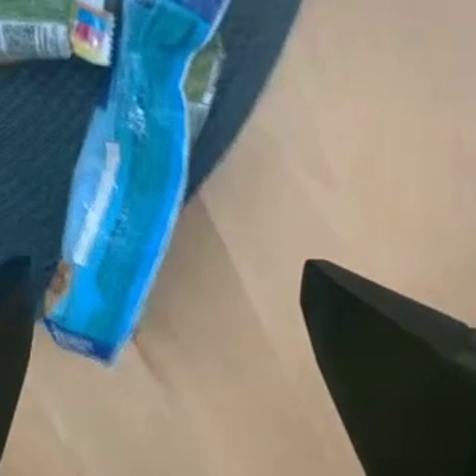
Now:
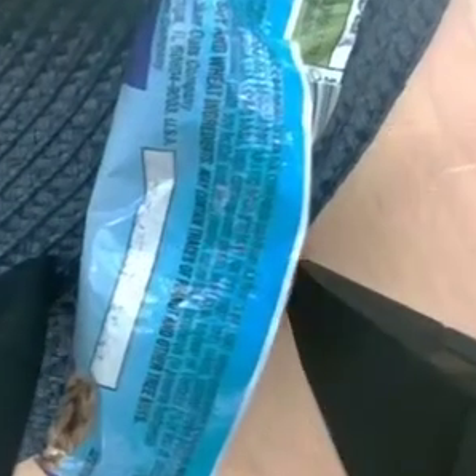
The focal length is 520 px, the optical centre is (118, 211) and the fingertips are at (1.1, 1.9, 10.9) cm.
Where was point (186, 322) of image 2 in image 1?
[123, 233]
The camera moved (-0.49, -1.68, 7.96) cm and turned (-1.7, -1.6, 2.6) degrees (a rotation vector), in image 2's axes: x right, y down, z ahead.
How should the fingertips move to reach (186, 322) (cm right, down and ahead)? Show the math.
In image 1: (123, 233)
Lens distortion: small
Without the rotation = (123, 233) rotated by (1.7, 1.6, -2.6) degrees = (138, 217)
Disparity in y = 217 − 322 = -105 px
Pixels from centre = 217 − 211 = 6 px
Depth = (focal length × move down − pixels from centre × move ahead) ÷ disparity = (520 × (-1.68) − 6 × 7.96) ÷ (-105) = (-873.6 − 47.76) ÷ (-105) = -921.36 ÷ (-105) = 8.8 cm
Right of the camera = (x − centre x) × depth ÷ focal length = (186 − 118) × 8.8 ÷ 520 = 1.2 cm
Down from the camera = (y − centre y) × depth ÷ focal length = (322 − 211) × 8.8 ÷ 520 = 1.9 cm
Offset = (right, down, depth) − fingertips = (1.2, 1.9, 8.8) − (1.1, 1.9, 10.9) = (0.1, 0.0, -2.1) cm
Is that point where the fingertips would close? yes
